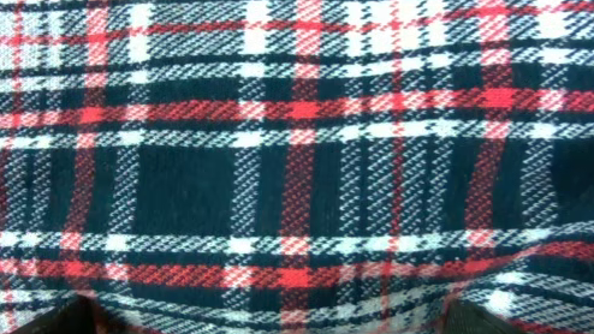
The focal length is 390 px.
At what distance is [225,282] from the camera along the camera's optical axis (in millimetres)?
81

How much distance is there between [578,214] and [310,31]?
0.069 m

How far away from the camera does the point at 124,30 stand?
0.082m

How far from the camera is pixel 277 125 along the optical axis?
0.274 feet

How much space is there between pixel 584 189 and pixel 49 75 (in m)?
0.117

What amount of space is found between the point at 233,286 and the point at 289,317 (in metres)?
0.014

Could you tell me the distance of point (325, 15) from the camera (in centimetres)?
8.4

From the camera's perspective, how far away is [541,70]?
0.084 meters

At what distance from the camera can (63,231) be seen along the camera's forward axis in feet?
0.266

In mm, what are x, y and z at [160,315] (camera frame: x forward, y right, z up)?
(85, -31, -33)

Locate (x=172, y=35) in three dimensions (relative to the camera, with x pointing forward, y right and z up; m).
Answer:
(0.084, -0.027, 0.029)

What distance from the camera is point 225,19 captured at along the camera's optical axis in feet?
0.277

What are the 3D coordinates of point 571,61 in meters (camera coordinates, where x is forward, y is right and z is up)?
(0.084, 0.057, 0.022)

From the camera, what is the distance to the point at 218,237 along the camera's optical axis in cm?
8.1

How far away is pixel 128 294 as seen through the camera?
8.3 centimetres

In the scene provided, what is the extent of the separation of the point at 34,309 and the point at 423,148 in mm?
93

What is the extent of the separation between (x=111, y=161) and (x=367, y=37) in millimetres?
61
